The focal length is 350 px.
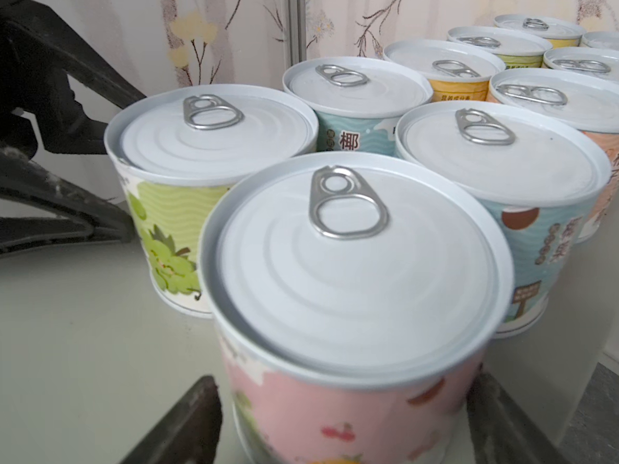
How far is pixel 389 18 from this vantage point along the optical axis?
1.946 feet

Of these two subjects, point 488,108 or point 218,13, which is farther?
point 218,13

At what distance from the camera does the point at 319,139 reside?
0.156m

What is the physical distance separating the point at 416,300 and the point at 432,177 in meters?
0.044

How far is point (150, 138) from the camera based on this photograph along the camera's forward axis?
129 millimetres

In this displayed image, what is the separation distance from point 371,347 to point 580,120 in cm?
14.7

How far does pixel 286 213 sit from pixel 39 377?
10.5cm

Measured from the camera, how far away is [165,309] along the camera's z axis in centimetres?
15.2

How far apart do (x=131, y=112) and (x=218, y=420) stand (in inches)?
4.19

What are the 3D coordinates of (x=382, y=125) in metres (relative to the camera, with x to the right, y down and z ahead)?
(0.032, -0.044, 0.148)

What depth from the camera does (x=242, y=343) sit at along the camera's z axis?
0.224 ft

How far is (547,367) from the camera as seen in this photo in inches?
5.01

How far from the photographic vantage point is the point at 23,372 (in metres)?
0.136

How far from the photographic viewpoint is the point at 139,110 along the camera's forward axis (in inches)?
5.58

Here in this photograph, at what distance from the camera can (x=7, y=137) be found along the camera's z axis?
17.4cm

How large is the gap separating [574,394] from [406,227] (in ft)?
0.293

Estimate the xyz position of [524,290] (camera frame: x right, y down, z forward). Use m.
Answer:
(0.076, 0.019, 0.121)

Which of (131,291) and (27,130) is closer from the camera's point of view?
(131,291)

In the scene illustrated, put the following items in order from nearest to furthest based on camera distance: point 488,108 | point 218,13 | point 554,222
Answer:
point 554,222
point 488,108
point 218,13

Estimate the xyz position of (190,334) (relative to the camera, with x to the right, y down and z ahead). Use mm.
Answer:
(-44, 36, 144)

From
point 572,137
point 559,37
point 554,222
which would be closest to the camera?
point 554,222

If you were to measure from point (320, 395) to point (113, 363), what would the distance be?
10.1 centimetres

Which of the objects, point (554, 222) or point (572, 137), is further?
point (572, 137)
